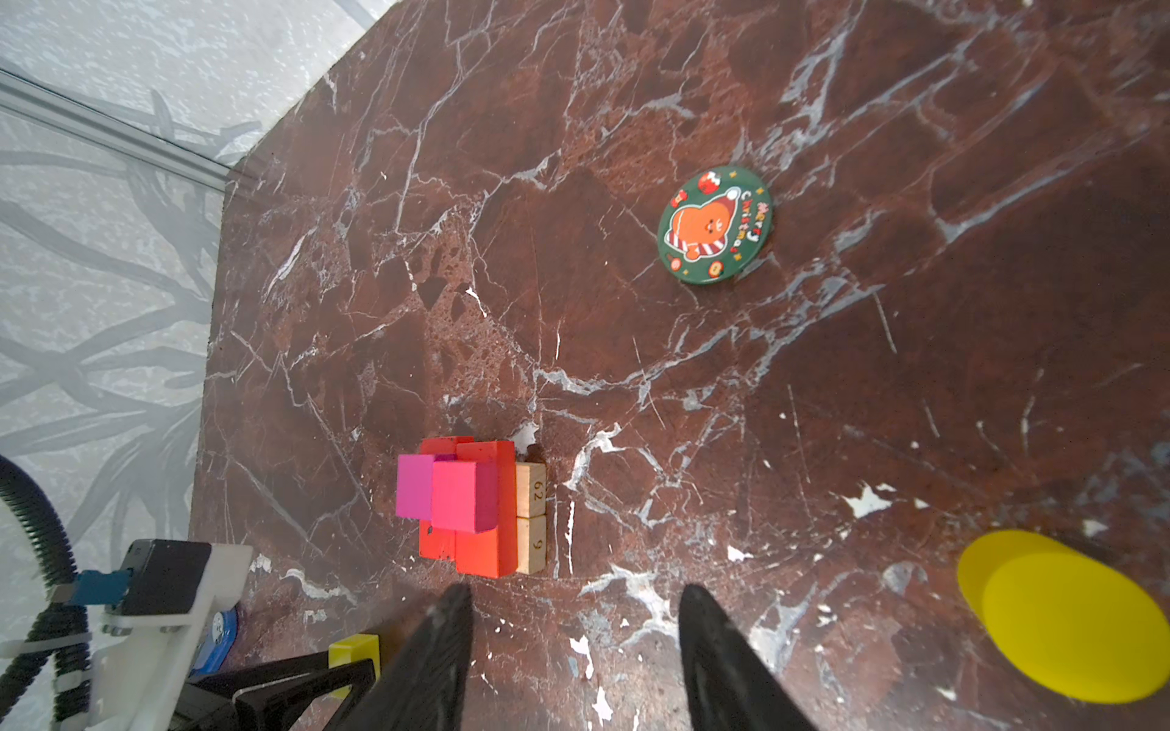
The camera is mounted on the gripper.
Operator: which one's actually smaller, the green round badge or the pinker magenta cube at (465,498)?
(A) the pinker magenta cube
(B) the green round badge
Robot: (A) the pinker magenta cube
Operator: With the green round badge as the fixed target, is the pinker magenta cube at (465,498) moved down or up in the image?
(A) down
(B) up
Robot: (B) up
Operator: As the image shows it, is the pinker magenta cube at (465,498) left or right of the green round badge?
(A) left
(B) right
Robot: (A) left
